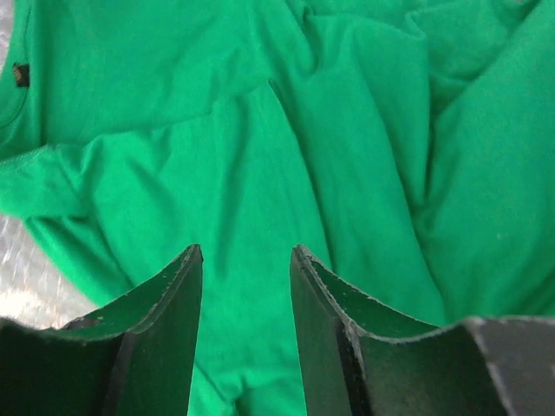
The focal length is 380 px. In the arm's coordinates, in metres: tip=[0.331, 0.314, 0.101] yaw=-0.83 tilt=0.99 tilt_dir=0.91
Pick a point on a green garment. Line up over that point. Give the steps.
Green garment: at (385, 132)
Spot straight below the gripper: (281, 247)
Error right in the picture ≈ 0.060 m
Error up in the picture ≈ 0.061 m
Picture right, in the arm's axes = (cos(yaw), sin(yaw)) = (cos(-0.83), sin(-0.83)) = (0.675, -0.738)
Picture up, in the arm's axes = (-sin(yaw), cos(yaw)) = (0.738, 0.675)
Move = error right · picture right + error up · picture up = 0.060 · (0.675, -0.738) + 0.061 · (0.738, 0.675) = (0.086, -0.003) m
Target = tip + move = (0.331, 0.314) + (0.086, -0.003) = (0.417, 0.311) m
Length of the move = √(0.086² + (-0.003)²) = 0.086 m
Lined up already (within 0.02 m)? 0.086 ≥ 0.02, so no
